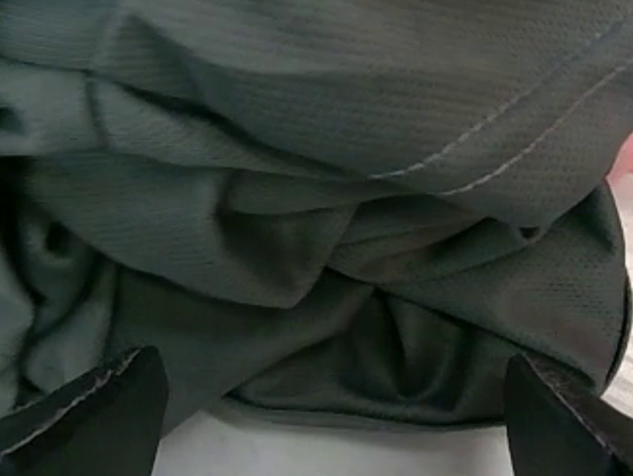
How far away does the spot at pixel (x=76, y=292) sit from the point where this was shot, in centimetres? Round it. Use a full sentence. From the viewpoint of this photo, the spot at pixel (x=76, y=292) is 15 centimetres away.
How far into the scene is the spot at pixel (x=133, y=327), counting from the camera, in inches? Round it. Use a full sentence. Along the camera's viewing axis, the spot at pixel (x=133, y=327) is 6 inches out.
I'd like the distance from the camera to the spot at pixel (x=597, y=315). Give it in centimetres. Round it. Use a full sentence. From the viewpoint of this photo, the spot at pixel (x=597, y=315) is 15 centimetres away.
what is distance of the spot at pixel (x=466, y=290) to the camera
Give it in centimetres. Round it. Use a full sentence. The distance from the camera to the spot at pixel (x=466, y=290) is 15 centimetres.
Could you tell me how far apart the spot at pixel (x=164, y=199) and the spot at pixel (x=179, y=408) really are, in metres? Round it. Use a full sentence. The spot at pixel (x=164, y=199) and the spot at pixel (x=179, y=408) sit about 0.06 metres from each other.
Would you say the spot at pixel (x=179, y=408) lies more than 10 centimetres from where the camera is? yes
